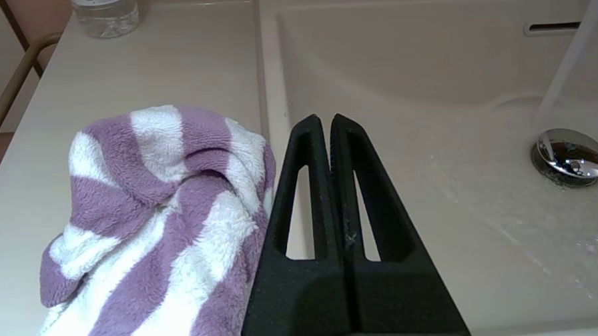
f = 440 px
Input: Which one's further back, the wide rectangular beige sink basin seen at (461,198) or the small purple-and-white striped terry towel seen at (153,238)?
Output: The wide rectangular beige sink basin.
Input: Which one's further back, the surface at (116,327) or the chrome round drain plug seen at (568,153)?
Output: The chrome round drain plug seen at (568,153).
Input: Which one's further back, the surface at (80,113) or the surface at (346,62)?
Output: The surface at (346,62).
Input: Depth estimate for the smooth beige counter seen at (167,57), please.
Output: Approximately 44.7cm.
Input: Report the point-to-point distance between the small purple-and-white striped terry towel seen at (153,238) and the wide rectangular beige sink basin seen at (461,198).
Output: Approximately 27.6cm.
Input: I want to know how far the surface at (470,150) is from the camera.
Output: Approximately 43.2cm.
